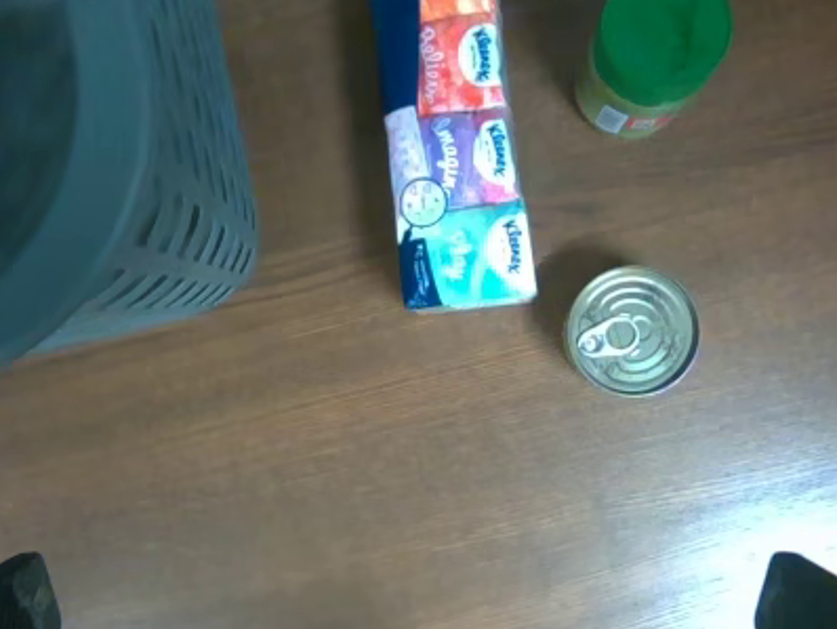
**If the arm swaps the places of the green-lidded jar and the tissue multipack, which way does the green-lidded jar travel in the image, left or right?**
left

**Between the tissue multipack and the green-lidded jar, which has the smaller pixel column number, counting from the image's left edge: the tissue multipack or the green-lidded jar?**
the tissue multipack

